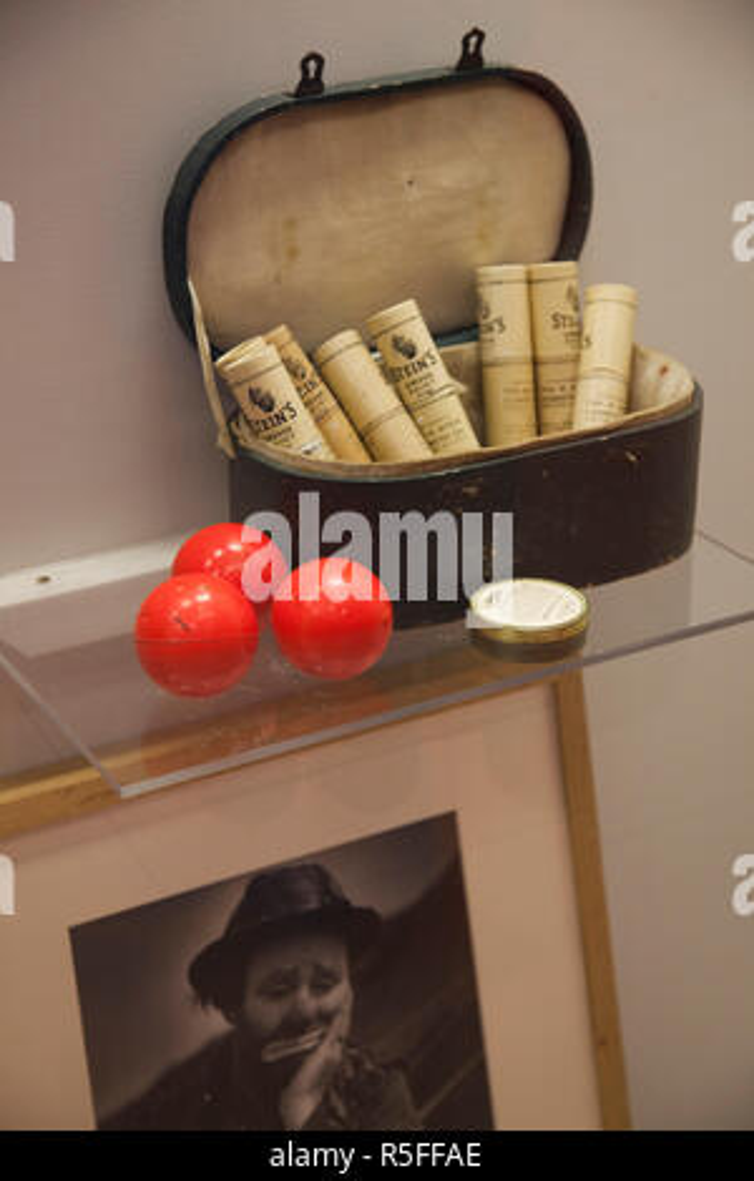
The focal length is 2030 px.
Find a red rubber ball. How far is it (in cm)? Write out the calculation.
Location: (197, 634)
Opposite edges: (139, 659), (252, 611)
Apparent size = √((252 - 139)² + (659 - 611)²) = 123 px
Physical size ≈ 5.1 cm
Depth = focal length × physical size / apparent size = 2030 × 5.1 / 123 = 84.2 cm
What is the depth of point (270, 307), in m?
0.923
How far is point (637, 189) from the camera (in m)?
1.005
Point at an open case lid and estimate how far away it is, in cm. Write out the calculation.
Location: (375, 197)
Opposite edges: (164, 257), (581, 141)
Apparent size = √((581 - 164)² + (257 - 141)²) = 433 px
Physical size ≈ 19.8 cm
Depth = focal length × physical size / apparent size = 2030 × 19.8 / 433 = 92.8 cm
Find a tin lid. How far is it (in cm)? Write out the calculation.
Location: (529, 611)
Opposite edges: (471, 611), (586, 611)
Apparent size = 586 - 471 = 115 px
Physical size ≈ 5.0 cm
Depth = focal length × physical size / apparent size = 2030 × 5.0 / 115 = 88.3 cm
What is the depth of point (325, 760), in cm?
100.8
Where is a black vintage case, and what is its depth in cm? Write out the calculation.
Location: (531, 483)
Opposite edges: (240, 111), (627, 574)
Apparent size = √((627 - 240)² + (574 - 111)²) = 603 px
Physical size ≈ 26.3 cm
Depth = focal length × physical size / apparent size = 2030 × 26.3 / 603 = 88.5 cm
